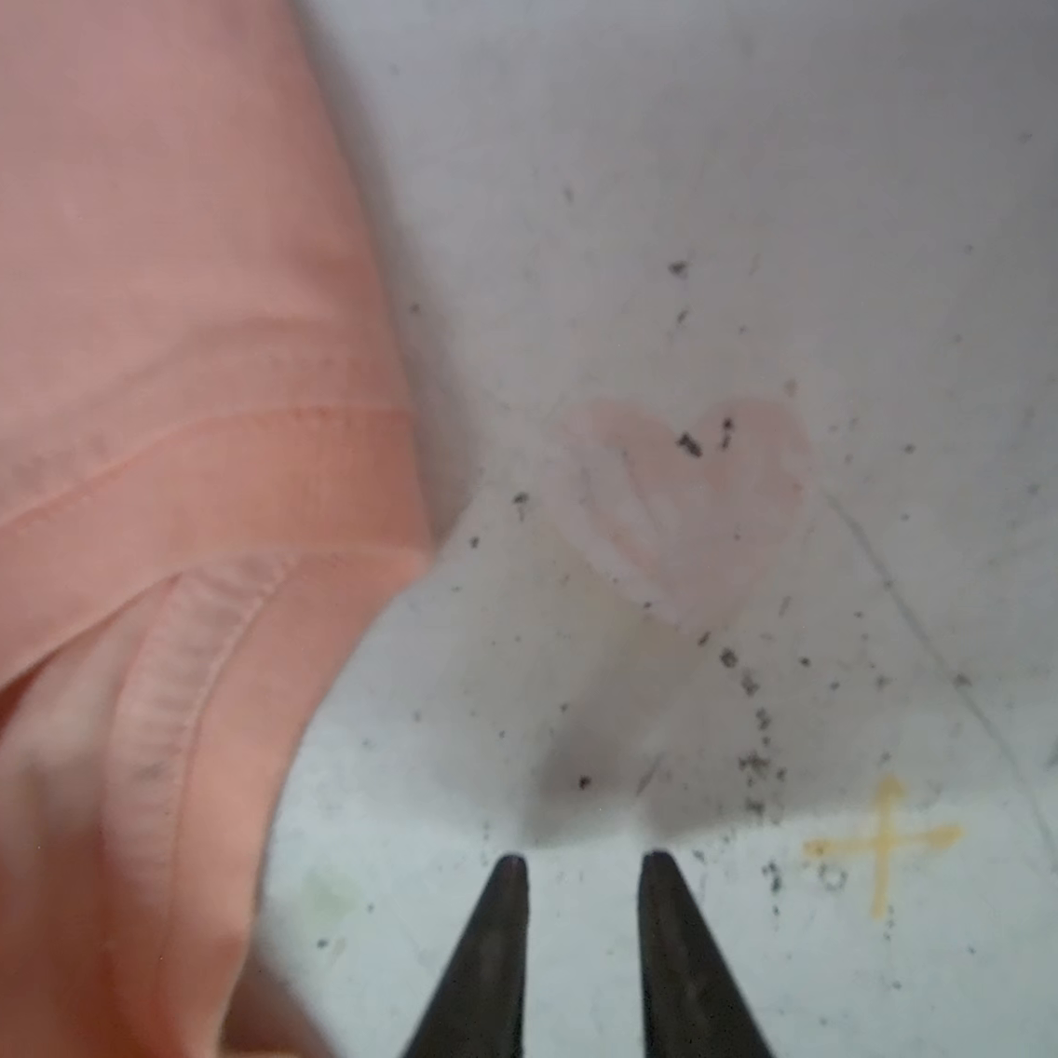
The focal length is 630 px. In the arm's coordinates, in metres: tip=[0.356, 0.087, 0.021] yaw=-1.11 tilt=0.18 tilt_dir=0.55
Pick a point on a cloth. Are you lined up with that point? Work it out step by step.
Cloth: pixel (69, 524)
Spot straight below the gripper: (577, 840)
Gap right in the image ≈ -0.069 m
Gap up in the image ≈ 0.051 m
Image right, in the arm's axes = (cos(yaw), sin(yaw)) = (cos(-1.11), sin(-1.11)) = (0.445, -0.896)
Image up, in the arm's axes = (-sin(yaw), cos(yaw)) = (0.896, 0.445)
Move = gap right × image right + gap up × image up = -0.069 × (0.445, -0.896) + 0.051 × (0.896, 0.445) = (0.015, 0.085) m
Goal = tip + move = (0.356, 0.087) + (0.015, 0.085) = (0.371, 0.172) m
Distance to move = √(0.015² + 0.085²) = 0.086 m
Lined up (within 0.02 m)? 0.086 ≥ 0.02, so no
